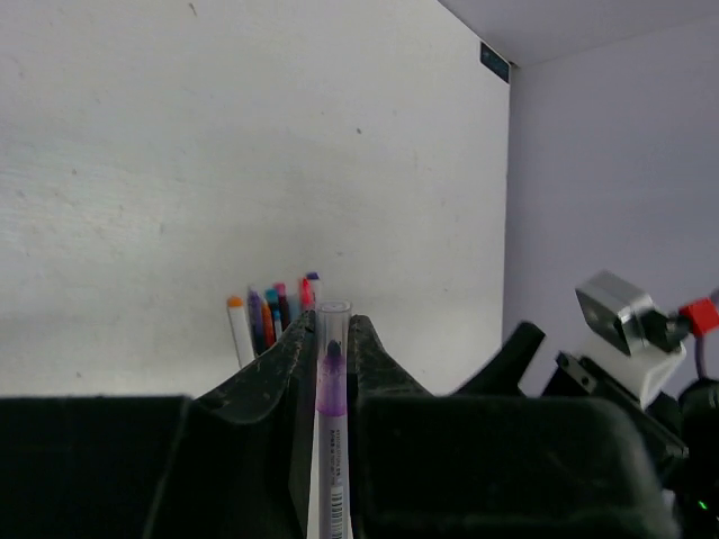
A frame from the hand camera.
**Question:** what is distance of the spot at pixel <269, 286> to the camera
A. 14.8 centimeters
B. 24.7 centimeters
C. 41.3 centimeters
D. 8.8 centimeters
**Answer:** C.

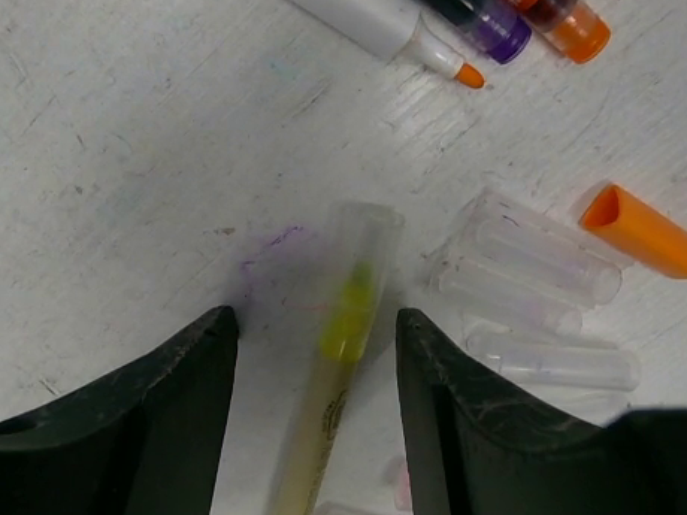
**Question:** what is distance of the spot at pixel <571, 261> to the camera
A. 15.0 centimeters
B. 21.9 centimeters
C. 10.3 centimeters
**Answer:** A.

